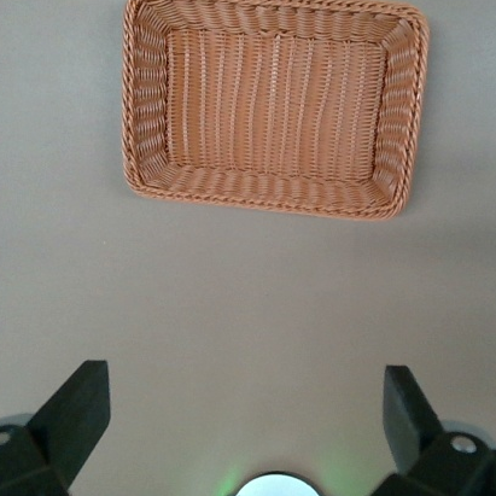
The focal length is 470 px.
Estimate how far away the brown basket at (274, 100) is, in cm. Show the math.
Actual size ≈ 34.4 cm
Opposite edges: (123, 88), (419, 114)
Apparent size = √((419 − 123)² + (114 − 88)²) = 297 px
Distance = focal length × actual size / apparent size = 470 × 34.4 / 297 = 54.4 cm
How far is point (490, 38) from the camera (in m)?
0.566
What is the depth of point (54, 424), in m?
0.116
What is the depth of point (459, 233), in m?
0.620
